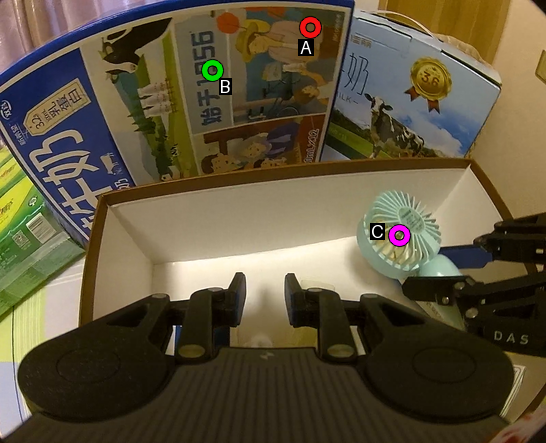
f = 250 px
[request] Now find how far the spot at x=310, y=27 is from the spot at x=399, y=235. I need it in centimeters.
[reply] 15.6 cm.
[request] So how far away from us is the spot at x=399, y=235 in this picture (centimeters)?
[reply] 15.4 cm.
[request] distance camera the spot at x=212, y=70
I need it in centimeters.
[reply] 14.7 cm.
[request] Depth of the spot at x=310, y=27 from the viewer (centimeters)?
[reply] 13.9 cm.
